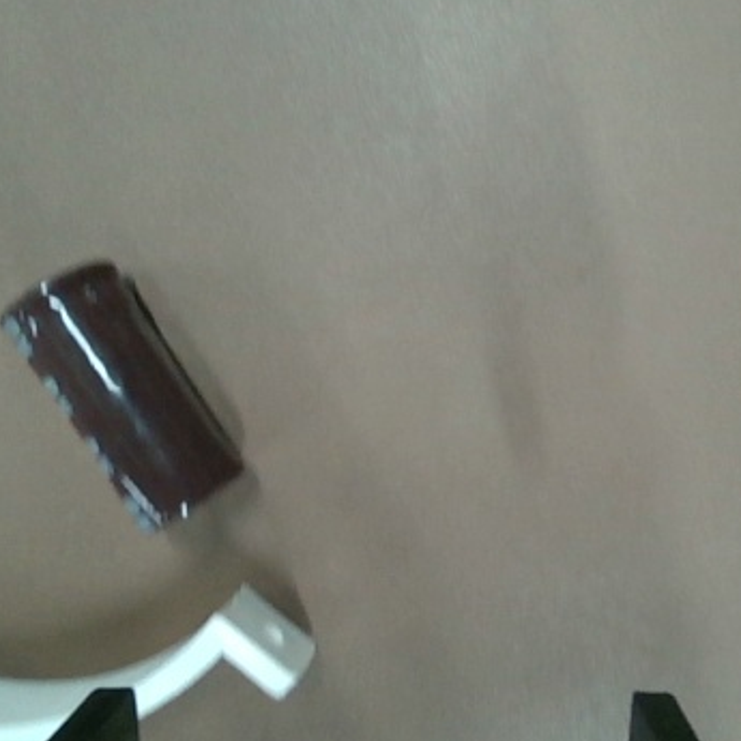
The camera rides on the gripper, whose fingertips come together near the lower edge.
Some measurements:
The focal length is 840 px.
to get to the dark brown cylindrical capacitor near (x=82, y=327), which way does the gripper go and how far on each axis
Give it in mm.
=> 71 mm left, 81 mm up and 33 mm forward to reach the dark brown cylindrical capacitor near (x=82, y=327).
